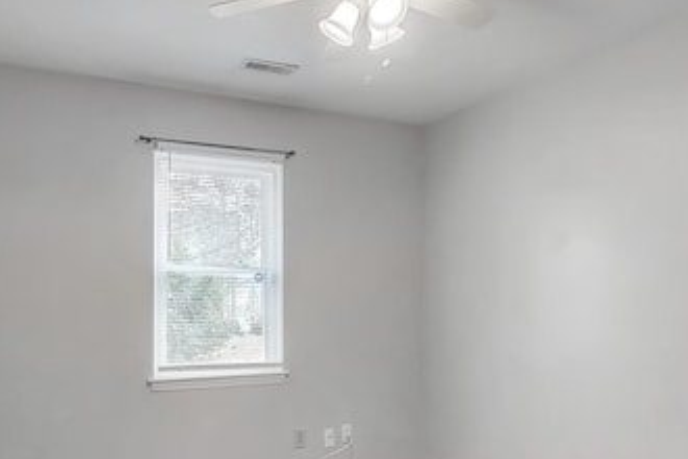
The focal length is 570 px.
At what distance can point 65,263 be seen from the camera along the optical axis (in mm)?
3020

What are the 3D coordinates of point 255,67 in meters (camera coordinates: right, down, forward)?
(-0.50, -0.86, 3.20)

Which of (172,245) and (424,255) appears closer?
(172,245)

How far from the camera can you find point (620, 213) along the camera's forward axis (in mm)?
2934

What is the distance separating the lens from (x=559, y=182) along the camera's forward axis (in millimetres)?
3264

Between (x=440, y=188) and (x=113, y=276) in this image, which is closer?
(x=113, y=276)

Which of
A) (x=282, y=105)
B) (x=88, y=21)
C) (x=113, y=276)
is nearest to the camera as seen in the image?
(x=88, y=21)

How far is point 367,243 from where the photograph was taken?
4.00 m

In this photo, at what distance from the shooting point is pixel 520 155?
3.54 m

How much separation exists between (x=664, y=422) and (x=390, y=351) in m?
1.76

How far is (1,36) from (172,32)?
83 centimetres

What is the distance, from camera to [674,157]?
2750 mm

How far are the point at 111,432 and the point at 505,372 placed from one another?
2.33m

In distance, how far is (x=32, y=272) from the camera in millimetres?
2937

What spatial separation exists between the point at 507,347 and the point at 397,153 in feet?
5.18

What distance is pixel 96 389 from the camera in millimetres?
2987

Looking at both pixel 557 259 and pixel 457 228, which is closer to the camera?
pixel 557 259

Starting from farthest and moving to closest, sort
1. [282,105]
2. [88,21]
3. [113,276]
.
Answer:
[282,105] → [113,276] → [88,21]

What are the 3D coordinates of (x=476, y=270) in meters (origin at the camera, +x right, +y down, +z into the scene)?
(0.83, 0.28, 3.74)

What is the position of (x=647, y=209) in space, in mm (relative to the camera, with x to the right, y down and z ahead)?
(1388, -68, 2820)

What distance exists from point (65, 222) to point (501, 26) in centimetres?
243

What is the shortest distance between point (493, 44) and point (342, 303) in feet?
5.82

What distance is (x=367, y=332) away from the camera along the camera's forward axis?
12.8 ft
